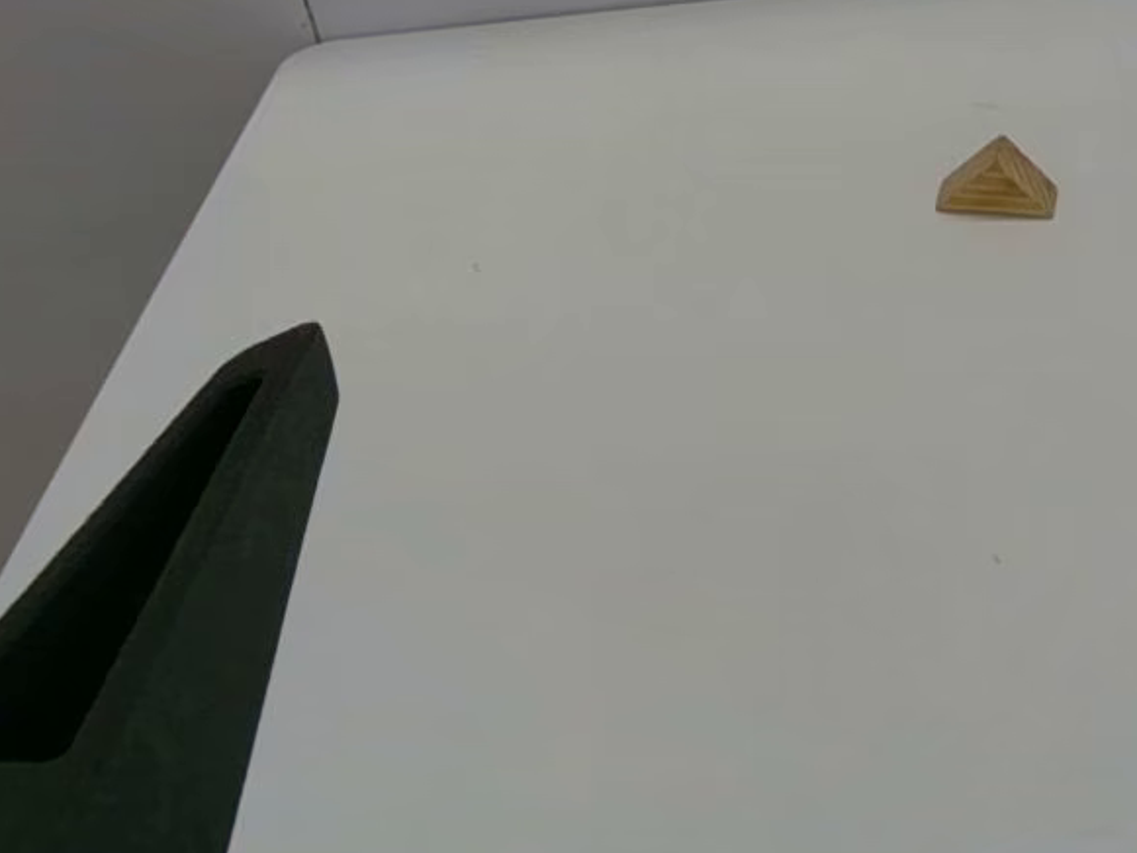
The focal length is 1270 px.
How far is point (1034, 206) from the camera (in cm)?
51.5
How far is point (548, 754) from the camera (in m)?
0.342
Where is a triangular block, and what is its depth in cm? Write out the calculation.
Pixel: (999, 184)
Edges: (952, 172), (1049, 179)
Size in pixels = √((1049 - 952)² + (179 - 172)²) = 97 px
Real size ≈ 4.0 cm
Depth = focal length × real size / size in pixels = 1270 × 4.0 / 97 = 52.4 cm
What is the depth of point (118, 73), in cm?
73.4
